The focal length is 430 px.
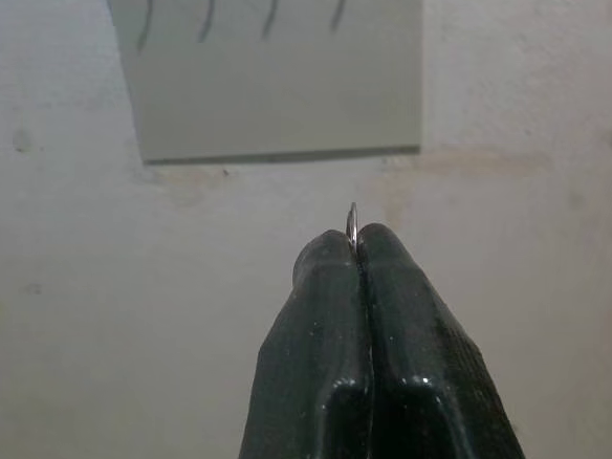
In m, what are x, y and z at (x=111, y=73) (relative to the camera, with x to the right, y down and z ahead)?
(-0.190, -0.152, 0.414)

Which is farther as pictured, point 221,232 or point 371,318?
point 221,232

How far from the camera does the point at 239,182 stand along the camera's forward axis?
0.436 m

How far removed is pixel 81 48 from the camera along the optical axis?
0.410 meters

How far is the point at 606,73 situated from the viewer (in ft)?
1.134

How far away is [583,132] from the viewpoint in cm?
36.7

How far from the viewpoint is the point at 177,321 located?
522 mm

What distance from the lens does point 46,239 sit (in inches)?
19.97

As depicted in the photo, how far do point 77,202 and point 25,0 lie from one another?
202 millimetres

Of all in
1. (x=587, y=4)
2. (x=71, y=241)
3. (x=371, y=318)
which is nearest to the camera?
(x=371, y=318)

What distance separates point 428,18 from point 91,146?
35.4 cm

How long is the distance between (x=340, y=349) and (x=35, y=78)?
49.4 cm

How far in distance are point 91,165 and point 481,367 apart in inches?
18.87

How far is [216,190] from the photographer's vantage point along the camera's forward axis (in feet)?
1.457

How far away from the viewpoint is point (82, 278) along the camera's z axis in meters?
0.520

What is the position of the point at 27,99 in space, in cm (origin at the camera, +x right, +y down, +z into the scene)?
(-28.8, -13.5, 44.1)

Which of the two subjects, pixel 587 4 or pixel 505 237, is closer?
pixel 587 4

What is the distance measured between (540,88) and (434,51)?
0.097m

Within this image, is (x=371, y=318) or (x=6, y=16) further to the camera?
(x=6, y=16)

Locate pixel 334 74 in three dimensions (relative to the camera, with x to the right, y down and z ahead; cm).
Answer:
(2.6, -13.8, 37.7)

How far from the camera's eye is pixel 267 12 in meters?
0.365

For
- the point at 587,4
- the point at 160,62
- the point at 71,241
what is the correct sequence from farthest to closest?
the point at 71,241
the point at 160,62
the point at 587,4

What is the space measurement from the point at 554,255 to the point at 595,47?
0.191 m
